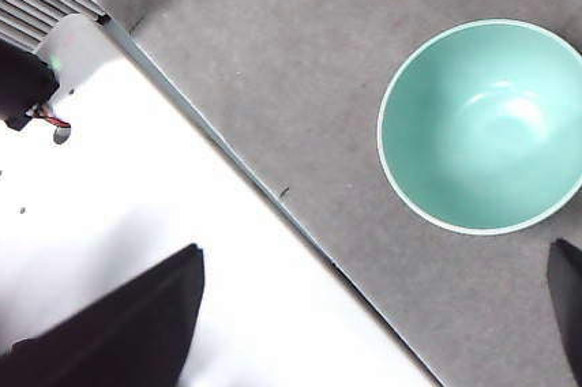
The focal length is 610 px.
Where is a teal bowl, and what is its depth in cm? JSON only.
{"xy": [491, 127], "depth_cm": 37.4}
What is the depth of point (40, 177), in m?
0.52
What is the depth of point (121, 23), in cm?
54.0
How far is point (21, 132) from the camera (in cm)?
54.4
